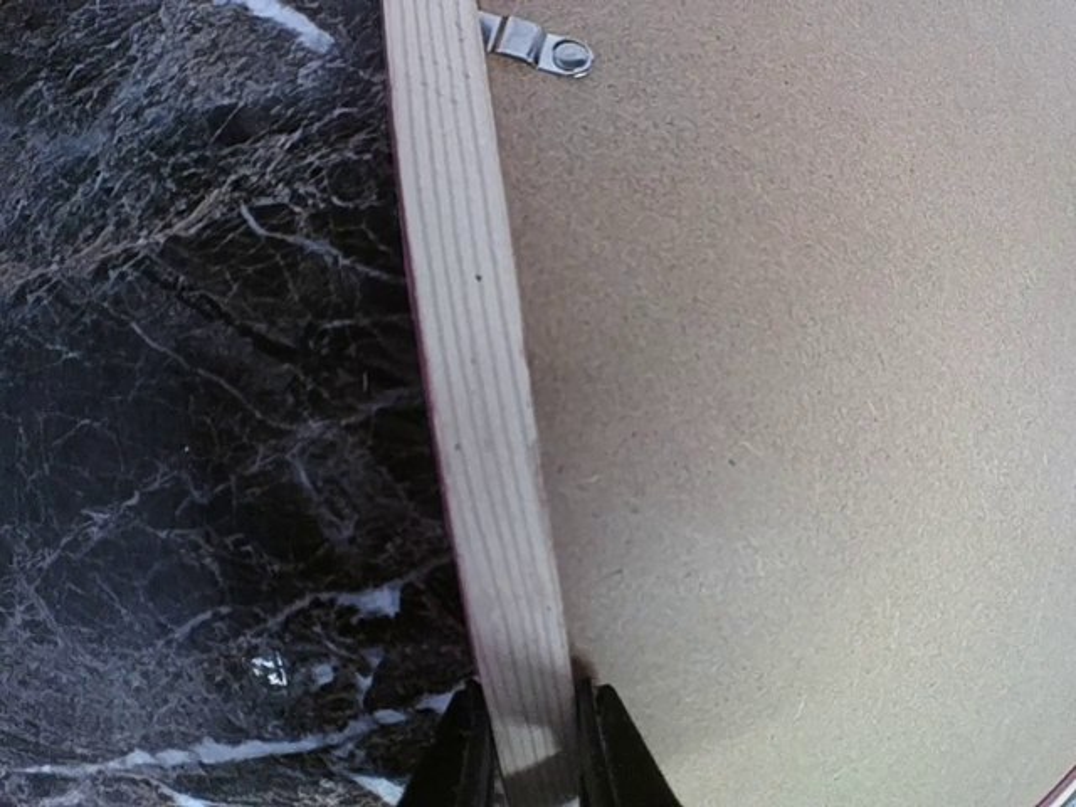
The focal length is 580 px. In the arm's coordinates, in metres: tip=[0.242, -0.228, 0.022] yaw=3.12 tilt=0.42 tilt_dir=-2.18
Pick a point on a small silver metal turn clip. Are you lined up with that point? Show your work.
Small silver metal turn clip: pixel (513, 37)
Where the gripper would land: (525, 688)
Gap right in the image ≈ -0.001 m
Gap up in the image ≈ 0.120 m
Image right, in the arm's axes = (cos(yaw), sin(yaw)) = (cos(3.12), sin(3.12)) = (-1.000, 0.022)
Image up, in the arm's axes = (-sin(yaw), cos(yaw)) = (-0.022, -1.000)
Move = gap right × image right + gap up × image up = -0.001 × (-1.000, 0.022) + 0.120 × (-0.022, -1.000) = (-0.002, -0.120) m
Target = tip + move = (0.242, -0.228) + (-0.002, -0.120) = (0.240, -0.348) m
Distance to move = √((-0.002)² + (-0.120)²) = 0.120 m
Lined up (within 0.02 m)? 0.120 ≥ 0.02, so no
